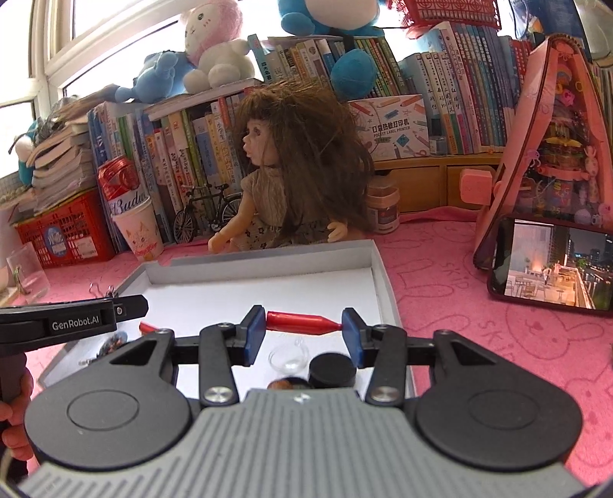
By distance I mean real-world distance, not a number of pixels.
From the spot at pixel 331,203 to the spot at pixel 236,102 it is 0.251 m.
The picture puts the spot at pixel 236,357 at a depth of 0.094 m.
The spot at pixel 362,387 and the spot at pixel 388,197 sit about 0.262 m from each other.
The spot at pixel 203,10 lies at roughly 0.398 m from the camera.
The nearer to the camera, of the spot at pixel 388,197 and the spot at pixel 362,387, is the spot at pixel 362,387.
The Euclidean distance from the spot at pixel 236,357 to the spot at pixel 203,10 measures 0.612 m.
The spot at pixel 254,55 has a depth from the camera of 0.404 m.
